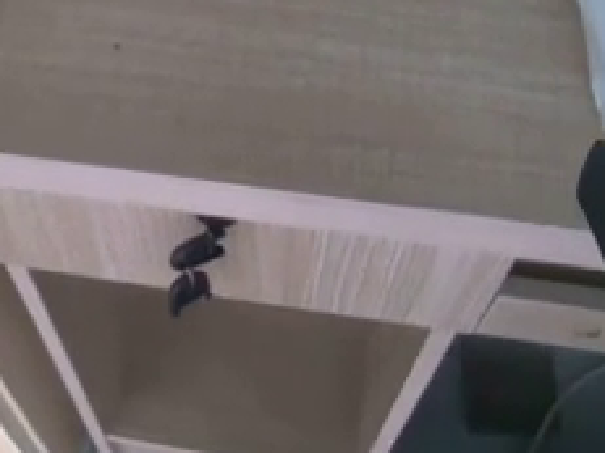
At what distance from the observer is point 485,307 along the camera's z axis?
0.482m

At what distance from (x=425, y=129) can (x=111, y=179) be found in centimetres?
14.0

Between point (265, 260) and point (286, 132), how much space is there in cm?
9.5

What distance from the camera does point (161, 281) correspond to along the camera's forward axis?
49.0 centimetres

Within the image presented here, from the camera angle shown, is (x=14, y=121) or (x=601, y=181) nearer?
(x=601, y=181)

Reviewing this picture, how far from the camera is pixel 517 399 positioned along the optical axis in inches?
42.36

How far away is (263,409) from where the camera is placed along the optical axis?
0.929 meters

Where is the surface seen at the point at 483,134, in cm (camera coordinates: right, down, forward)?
(7.7, -4.0, 39.3)

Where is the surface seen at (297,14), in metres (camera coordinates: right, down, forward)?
(-0.004, -0.103, 0.418)

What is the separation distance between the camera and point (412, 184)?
0.374 meters

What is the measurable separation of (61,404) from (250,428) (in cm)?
20.9

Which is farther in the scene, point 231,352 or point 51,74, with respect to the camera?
point 231,352

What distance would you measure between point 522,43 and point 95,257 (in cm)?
24.7

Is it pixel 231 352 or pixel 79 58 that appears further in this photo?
pixel 231 352

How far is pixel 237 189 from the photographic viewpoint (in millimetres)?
367

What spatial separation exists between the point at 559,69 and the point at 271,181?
0.150 metres

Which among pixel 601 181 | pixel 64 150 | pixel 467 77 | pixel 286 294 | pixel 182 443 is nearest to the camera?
pixel 601 181

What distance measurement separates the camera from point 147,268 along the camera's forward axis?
47.4 cm

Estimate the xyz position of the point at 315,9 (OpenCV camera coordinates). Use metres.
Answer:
(0.004, -0.106, 0.421)

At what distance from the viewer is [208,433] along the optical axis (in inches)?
35.80

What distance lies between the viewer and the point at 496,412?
41.96 inches

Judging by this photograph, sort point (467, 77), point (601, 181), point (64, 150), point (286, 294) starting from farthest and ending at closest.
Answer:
point (286, 294), point (467, 77), point (64, 150), point (601, 181)

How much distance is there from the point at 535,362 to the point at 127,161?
2.795 ft
